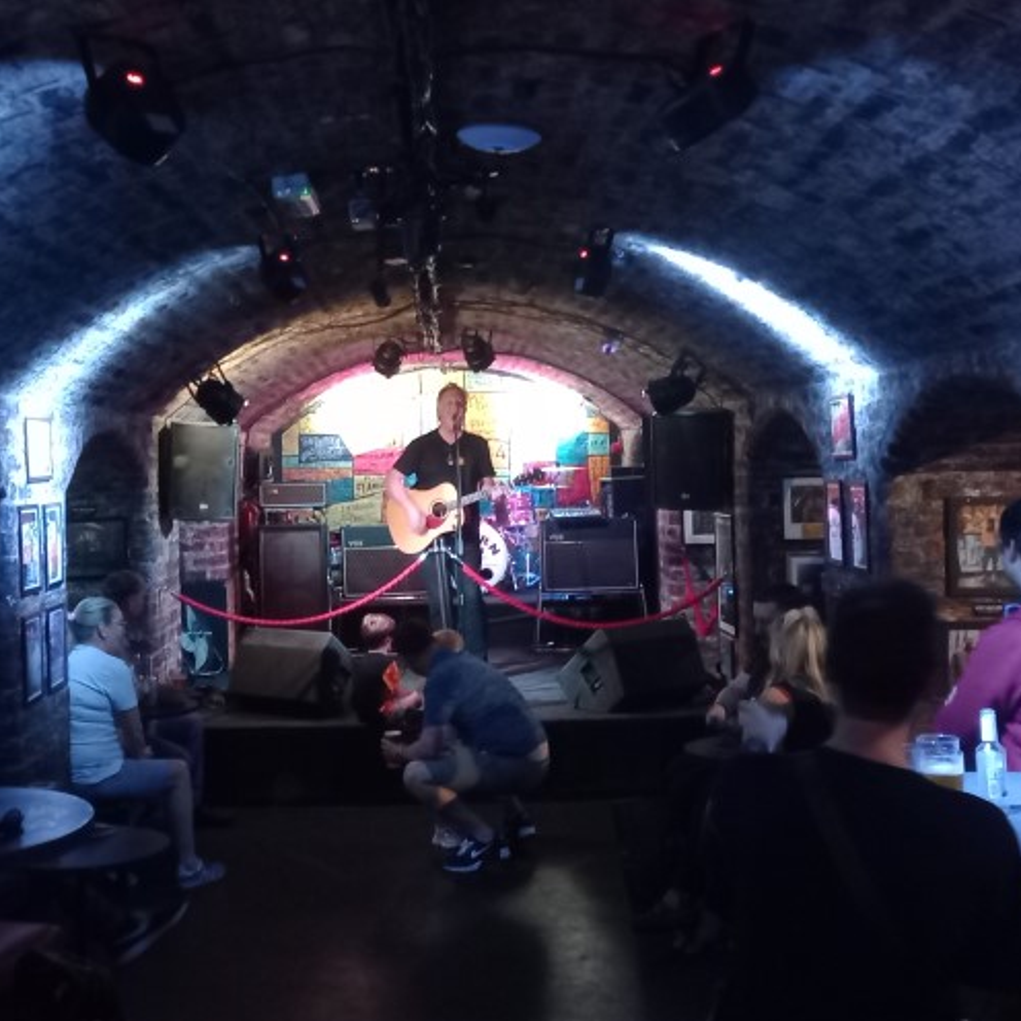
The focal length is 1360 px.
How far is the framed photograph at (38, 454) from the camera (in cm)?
728.9
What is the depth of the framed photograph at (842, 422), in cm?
768.8
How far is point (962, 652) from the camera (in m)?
7.203
